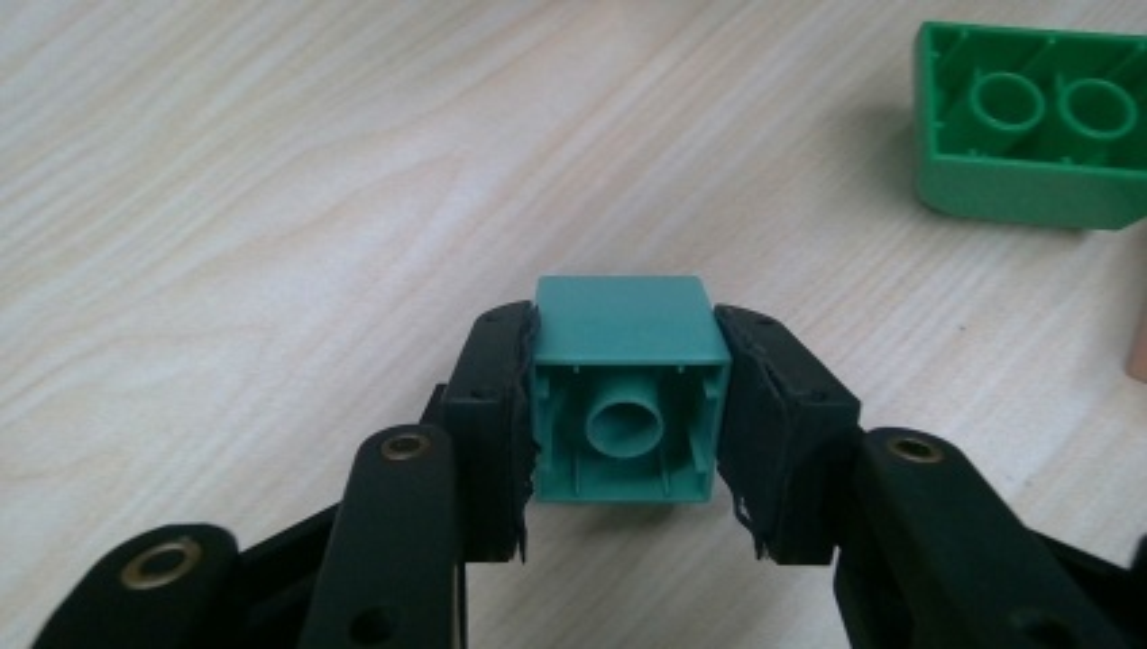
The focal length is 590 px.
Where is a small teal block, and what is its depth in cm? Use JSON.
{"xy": [631, 352], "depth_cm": 8.4}
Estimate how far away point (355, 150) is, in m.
0.141
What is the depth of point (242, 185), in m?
0.139
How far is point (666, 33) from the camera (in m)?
0.146
